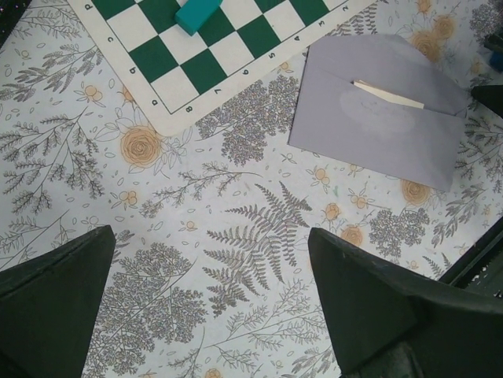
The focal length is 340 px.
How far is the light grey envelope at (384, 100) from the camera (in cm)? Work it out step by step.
Physical span ≈ 16.5 cm
Endpoints: (365, 167), (403, 39)
Span in pixels = √((403 - 365)² + (167 - 39)²) = 134 px
Depth = focal length × physical span / span in pixels = 340 × 16.5 / 134 = 41.9 cm
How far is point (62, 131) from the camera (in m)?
0.322
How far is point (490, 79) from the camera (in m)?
0.433
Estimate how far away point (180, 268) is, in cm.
34.3
